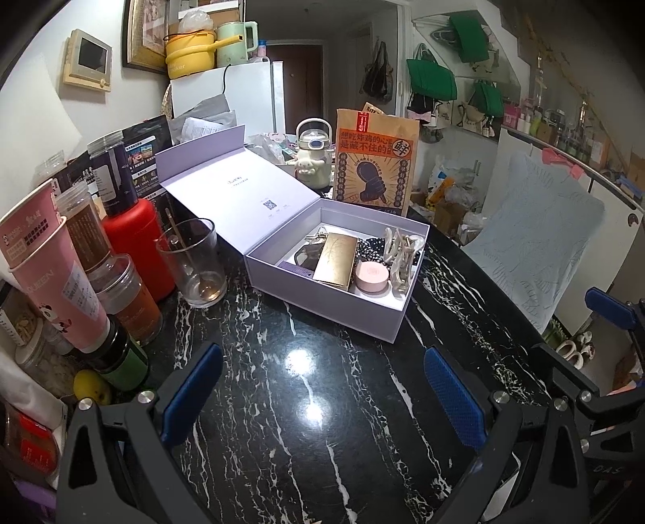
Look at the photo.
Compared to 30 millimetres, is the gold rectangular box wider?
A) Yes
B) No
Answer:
A)
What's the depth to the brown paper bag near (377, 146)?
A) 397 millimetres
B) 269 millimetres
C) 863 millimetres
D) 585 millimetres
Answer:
A)
